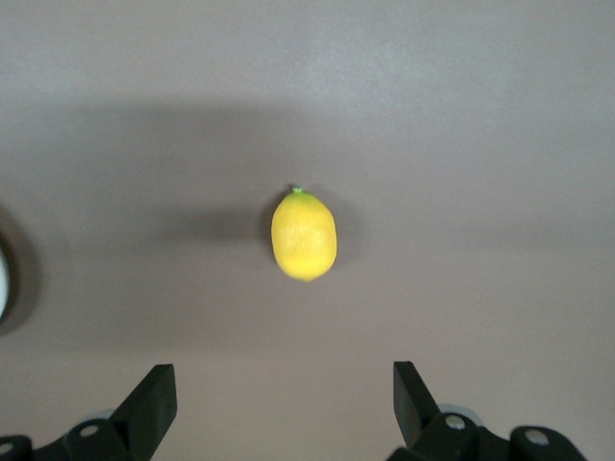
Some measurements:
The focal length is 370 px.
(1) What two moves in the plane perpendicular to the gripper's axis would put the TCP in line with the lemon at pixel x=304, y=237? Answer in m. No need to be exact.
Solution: The gripper should go 0.01 m right and 0.04 m up.
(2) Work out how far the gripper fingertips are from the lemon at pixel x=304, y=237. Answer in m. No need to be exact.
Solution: My estimate: 0.17 m.
